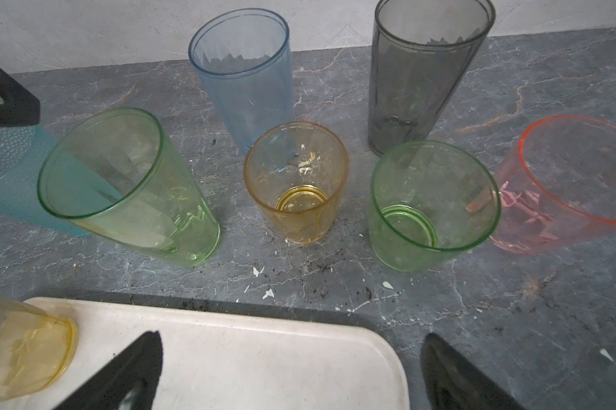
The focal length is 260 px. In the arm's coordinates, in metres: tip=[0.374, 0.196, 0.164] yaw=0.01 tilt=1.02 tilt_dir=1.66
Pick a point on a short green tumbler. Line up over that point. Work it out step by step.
Short green tumbler: at (117, 182)
Going straight down, the gripper lands at: (316, 359)
Error right in the picture ≈ -0.150 m
Error up in the picture ≈ 0.112 m
Picture right, in the arm's axes = (cos(yaw), sin(yaw)) = (cos(0.01), sin(0.01)) = (1.000, 0.010)
Picture up, in the arm's axes = (-sin(yaw), cos(yaw)) = (-0.010, 1.000)
Move = error right · picture right + error up · picture up = -0.150 · (1.000, 0.010) + 0.112 · (-0.010, 1.000) = (-0.151, 0.111) m
Goal = tip + move = (0.374, 0.196) + (-0.151, 0.111) = (0.223, 0.307) m
Length of the move = √((-0.151)² + 0.111²) = 0.187 m
Lined up already (within 0.02 m)? 0.187 ≥ 0.02, so no
